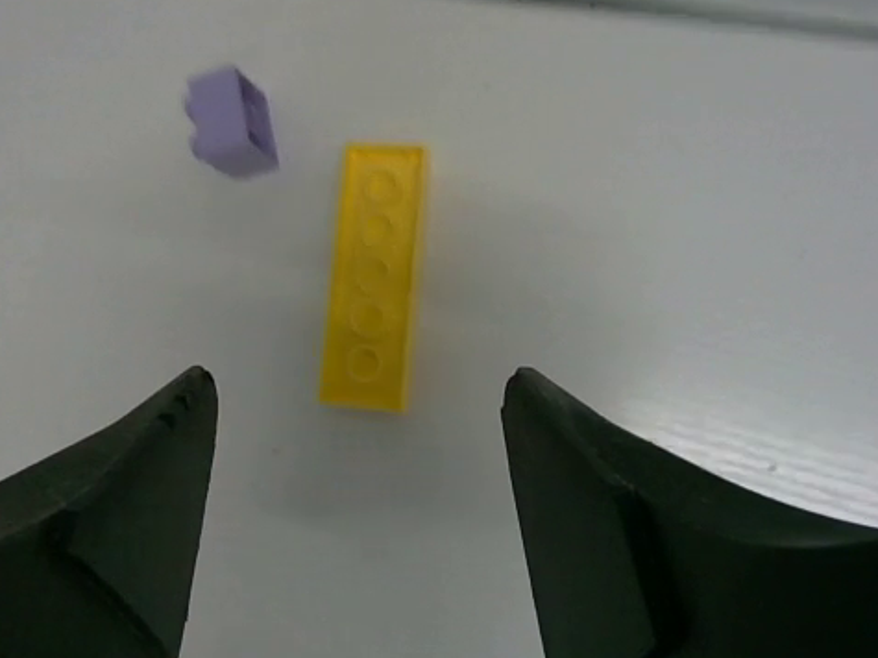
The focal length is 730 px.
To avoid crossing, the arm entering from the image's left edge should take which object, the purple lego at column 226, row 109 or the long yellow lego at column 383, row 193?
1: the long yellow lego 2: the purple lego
2
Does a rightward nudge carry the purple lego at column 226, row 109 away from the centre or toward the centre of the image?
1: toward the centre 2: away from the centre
1
